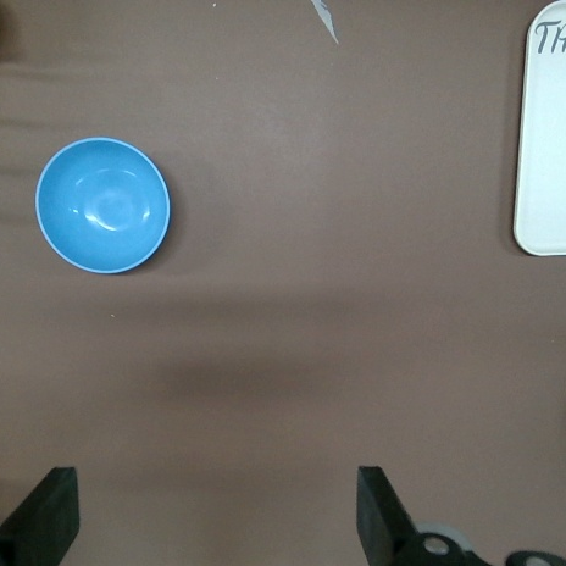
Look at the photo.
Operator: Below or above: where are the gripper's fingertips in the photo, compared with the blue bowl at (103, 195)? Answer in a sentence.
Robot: The gripper's fingertips appear below the blue bowl at (103, 195) in the photo.
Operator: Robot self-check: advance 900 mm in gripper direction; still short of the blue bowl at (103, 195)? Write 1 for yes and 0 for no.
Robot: 0
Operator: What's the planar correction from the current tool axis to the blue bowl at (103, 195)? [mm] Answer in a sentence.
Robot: Depth aside, aligning with the blue bowl at (103, 195) needs a move of 148 mm to the left and 142 mm up.
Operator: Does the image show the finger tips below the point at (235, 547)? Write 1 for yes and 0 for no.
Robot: 0.
